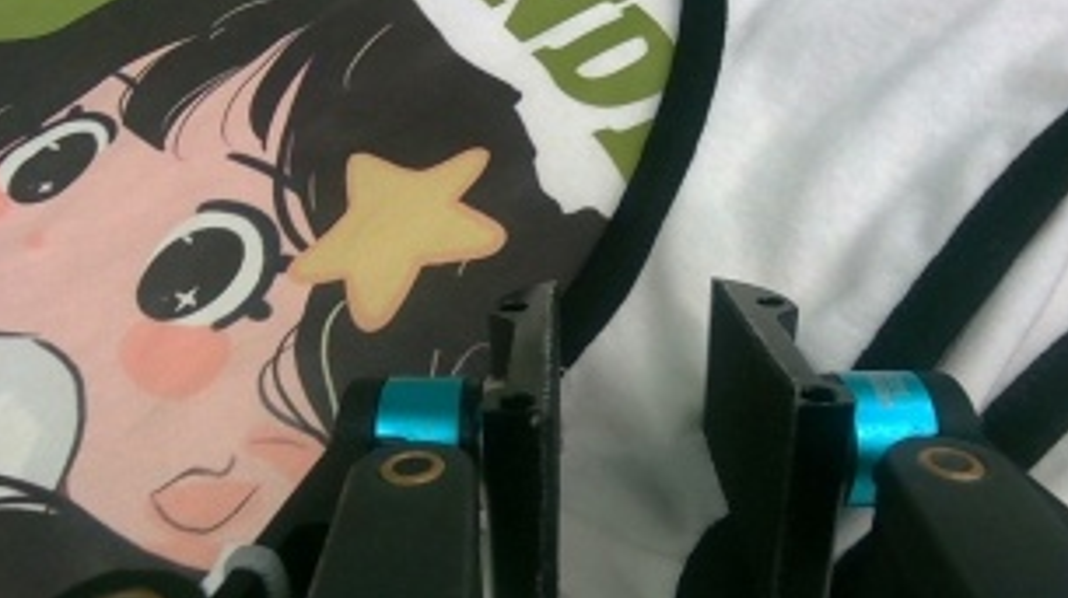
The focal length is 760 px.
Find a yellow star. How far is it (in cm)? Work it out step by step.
Position in the image: (397, 232)
Endpoints: (304, 282), (489, 161)
Size in the image = sqrt((489 - 304)^2 + (282 - 161)^2) = 221 px
Real size: about 3.8 cm
Depth = focal length * real size / size in the image = 760 * 3.8 / 221 = 13.1 cm
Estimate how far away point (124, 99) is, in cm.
15.2
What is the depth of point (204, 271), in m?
0.13
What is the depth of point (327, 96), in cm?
14.7
